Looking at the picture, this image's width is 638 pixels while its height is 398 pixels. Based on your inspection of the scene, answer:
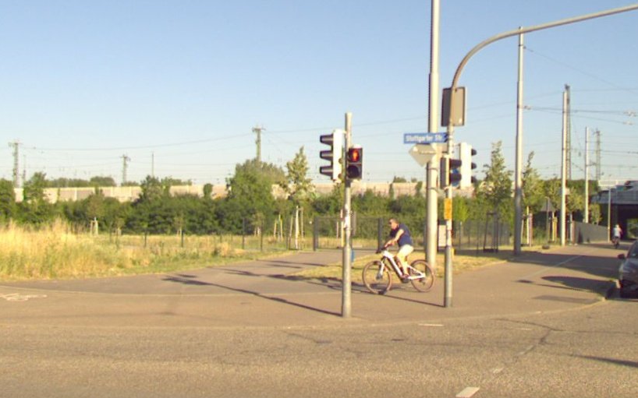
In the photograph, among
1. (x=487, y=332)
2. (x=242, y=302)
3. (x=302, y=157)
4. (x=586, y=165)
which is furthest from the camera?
(x=586, y=165)

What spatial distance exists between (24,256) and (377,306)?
10766 millimetres

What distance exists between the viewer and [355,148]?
13.6 metres

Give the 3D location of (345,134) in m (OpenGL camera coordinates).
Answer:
(0.45, 1.10, -13.67)

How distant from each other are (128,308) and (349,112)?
553 centimetres

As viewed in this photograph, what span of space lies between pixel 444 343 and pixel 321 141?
4.55 meters

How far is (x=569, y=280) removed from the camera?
23.2 m

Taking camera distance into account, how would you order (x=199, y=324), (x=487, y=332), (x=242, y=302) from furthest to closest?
(x=242, y=302) > (x=199, y=324) > (x=487, y=332)

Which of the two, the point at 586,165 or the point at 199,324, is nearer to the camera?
the point at 199,324

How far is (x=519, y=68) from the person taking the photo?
36116 mm

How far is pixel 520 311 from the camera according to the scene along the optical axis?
15001 millimetres

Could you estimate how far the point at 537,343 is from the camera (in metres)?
10.7

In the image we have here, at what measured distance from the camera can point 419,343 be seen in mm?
10557

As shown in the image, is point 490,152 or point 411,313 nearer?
point 411,313

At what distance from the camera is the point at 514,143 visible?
1414 inches

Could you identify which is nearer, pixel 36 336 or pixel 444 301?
pixel 36 336

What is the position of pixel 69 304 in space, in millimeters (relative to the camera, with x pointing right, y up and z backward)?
(-5032, -2055, -15438)

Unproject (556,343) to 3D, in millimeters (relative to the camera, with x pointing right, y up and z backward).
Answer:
(3129, -1859, -10382)

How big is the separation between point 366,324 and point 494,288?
749 cm

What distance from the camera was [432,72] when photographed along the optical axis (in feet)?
73.1

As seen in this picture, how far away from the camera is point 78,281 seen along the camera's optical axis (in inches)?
802

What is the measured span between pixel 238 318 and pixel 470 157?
563 centimetres

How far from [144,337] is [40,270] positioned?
10886 millimetres
